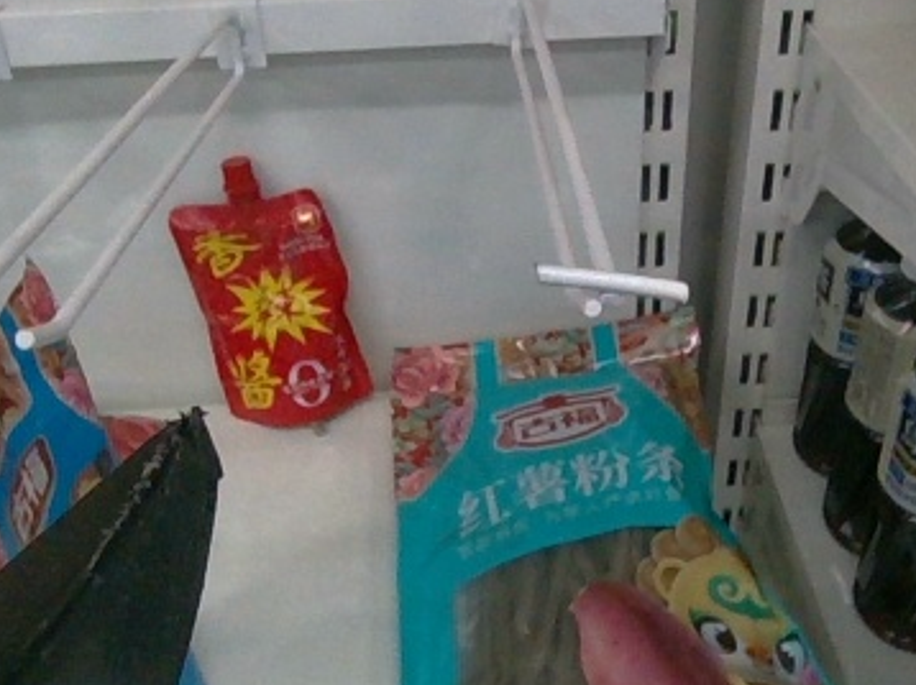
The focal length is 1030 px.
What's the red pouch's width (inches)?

That'd be about 3.7 inches.

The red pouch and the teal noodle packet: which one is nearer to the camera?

The teal noodle packet, by the look of it.

